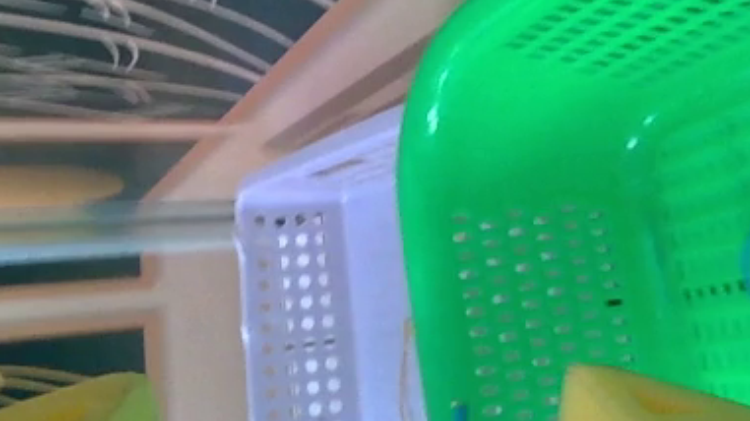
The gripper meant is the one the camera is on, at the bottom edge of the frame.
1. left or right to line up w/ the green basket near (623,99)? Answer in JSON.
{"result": "right"}
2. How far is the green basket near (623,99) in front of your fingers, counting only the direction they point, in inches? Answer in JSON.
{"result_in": 8.1}
